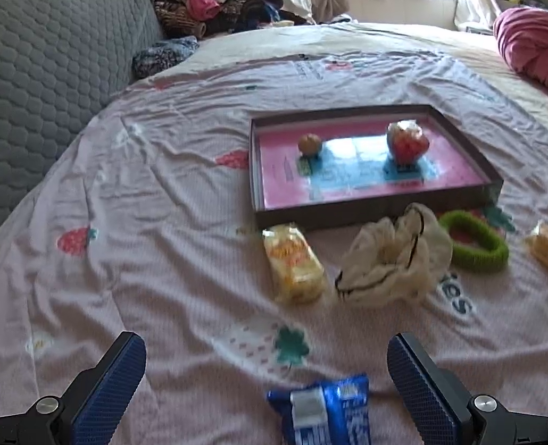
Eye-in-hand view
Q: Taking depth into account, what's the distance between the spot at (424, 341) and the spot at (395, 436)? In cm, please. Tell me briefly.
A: Taking depth into account, the spot at (424, 341) and the spot at (395, 436) are 8.0 centimetres apart.
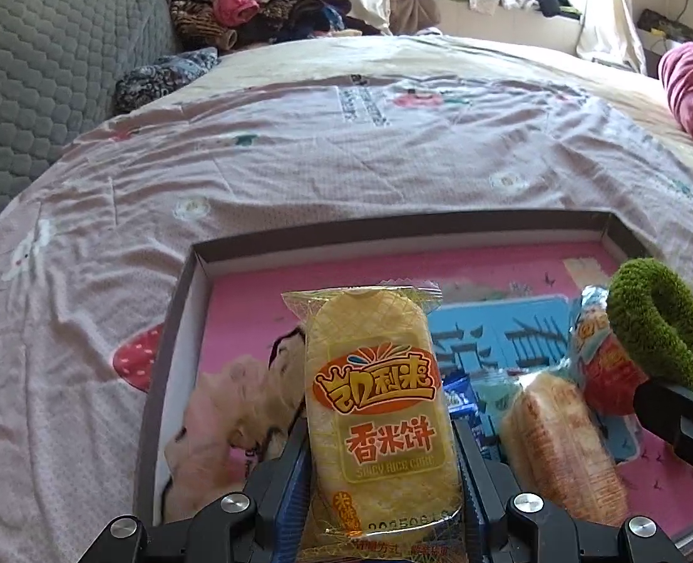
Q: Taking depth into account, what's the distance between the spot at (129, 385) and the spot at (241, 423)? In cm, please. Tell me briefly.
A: Taking depth into account, the spot at (129, 385) and the spot at (241, 423) are 11.2 centimetres apart.
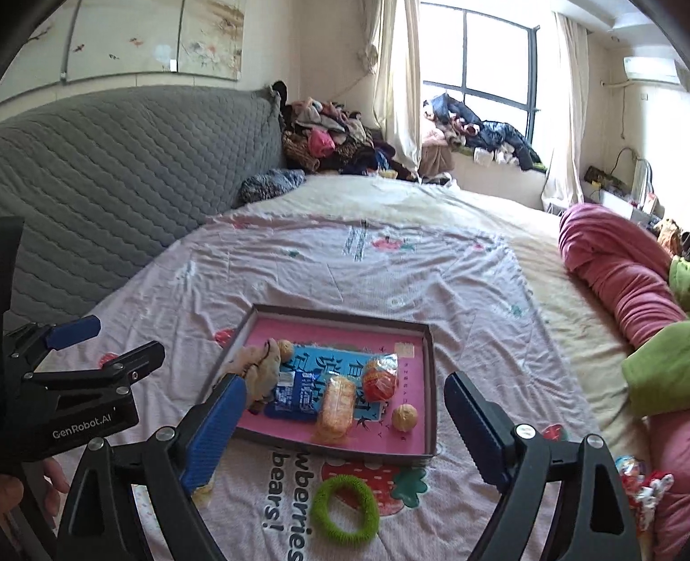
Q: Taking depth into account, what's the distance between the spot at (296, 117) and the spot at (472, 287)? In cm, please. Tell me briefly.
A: Taking depth into account, the spot at (296, 117) and the spot at (472, 287) are 174.6 centimetres apart.
